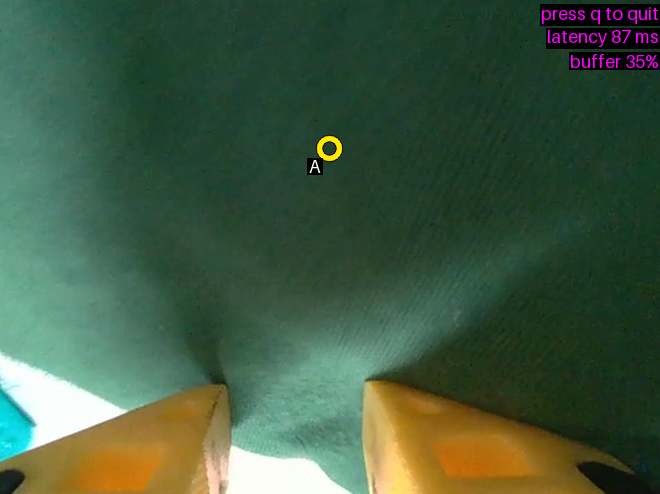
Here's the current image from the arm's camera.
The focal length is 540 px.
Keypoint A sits forty-eight millimetres from the gripper's fingertips.
